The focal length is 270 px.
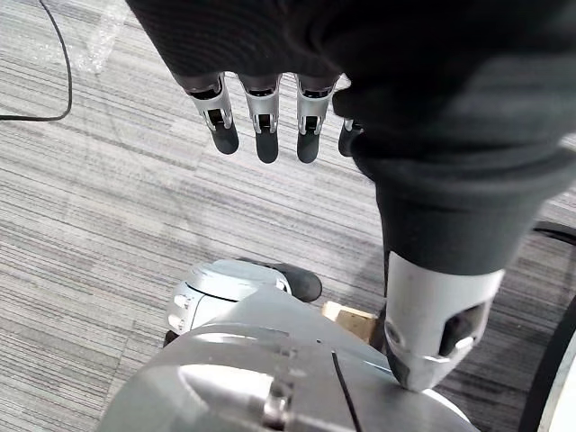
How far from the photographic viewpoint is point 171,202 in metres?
0.566

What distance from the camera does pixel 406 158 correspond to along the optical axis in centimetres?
5.6

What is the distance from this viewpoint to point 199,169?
0.577 m

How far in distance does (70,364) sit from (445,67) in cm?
72.4

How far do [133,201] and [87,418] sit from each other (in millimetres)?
422

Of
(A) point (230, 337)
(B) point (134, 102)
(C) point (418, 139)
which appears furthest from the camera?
(B) point (134, 102)

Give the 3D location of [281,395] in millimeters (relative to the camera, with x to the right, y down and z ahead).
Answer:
(-4, 52, 83)

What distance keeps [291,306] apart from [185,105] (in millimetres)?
556

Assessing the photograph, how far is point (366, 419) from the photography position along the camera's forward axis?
0.078 m

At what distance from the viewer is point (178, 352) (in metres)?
0.105

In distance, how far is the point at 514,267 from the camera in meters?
0.551

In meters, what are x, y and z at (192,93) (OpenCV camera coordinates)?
(-0.049, -0.063, 0.131)

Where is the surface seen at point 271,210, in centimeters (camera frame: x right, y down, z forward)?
(-5.0, -3.0, 56.5)

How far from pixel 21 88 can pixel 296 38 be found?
85.1 cm

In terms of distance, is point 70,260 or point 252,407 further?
point 70,260

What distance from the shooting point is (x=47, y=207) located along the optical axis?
563 millimetres

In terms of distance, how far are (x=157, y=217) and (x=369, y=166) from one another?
1.909 ft

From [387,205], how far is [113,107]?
2.366 ft

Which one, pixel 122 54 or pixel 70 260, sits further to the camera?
pixel 122 54

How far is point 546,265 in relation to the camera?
553 millimetres

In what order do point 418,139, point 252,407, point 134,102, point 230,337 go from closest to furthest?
point 418,139, point 252,407, point 230,337, point 134,102

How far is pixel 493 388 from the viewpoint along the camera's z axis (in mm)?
516

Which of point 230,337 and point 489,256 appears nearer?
point 489,256
